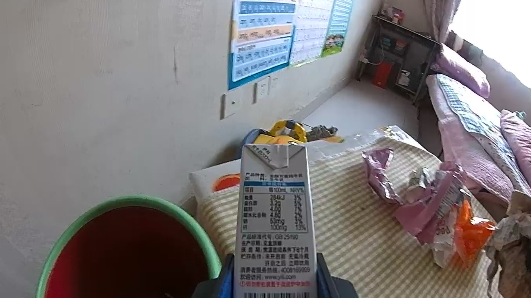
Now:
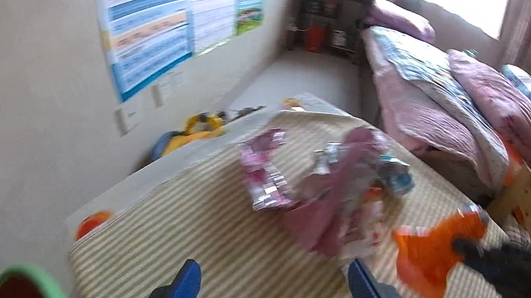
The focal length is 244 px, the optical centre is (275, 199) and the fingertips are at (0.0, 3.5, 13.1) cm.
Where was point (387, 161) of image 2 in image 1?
[460, 190]
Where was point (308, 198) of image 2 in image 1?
[412, 201]
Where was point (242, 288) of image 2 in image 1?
[368, 253]
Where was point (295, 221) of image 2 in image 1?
[404, 214]
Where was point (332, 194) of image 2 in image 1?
[433, 200]
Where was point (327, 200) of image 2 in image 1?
[429, 203]
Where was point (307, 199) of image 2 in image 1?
[411, 202]
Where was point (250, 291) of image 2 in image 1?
[373, 257]
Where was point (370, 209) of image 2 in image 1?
[453, 216]
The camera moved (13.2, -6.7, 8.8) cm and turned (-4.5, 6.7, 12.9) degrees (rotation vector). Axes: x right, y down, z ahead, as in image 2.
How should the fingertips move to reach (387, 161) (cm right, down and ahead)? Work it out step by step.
Same point in image 1: (460, 190)
Lens distortion: too large to triangulate
Depth ≈ 32.3 cm
Right of the camera ≈ 16.1 cm
Down from the camera ≈ -5.4 cm
From the fingertips = (right, down, depth) − fingertips = (16.1, -5.4, 32.3) − (0.0, 3.5, 13.1) = (16.1, -8.9, 19.2) cm
Would closing now pinch that exact spot? no
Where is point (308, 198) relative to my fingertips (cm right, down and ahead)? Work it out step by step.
Same point in image 1: (412, 201)
Lens distortion: too large to triangulate
Depth ≈ 29.5 cm
Right of the camera = (x − centre x) × depth / focal length = (308 − 275) × 29.5 / 244 = 4.0 cm
Down from the camera = (y − centre y) × depth / focal length = (198 − 199) × 29.5 / 244 = -0.1 cm
From the fingertips = (right, down, depth) − fingertips = (4.0, -0.1, 29.5) − (0.0, 3.5, 13.1) = (4.0, -3.6, 16.4) cm
Would closing now pinch that exact spot? no
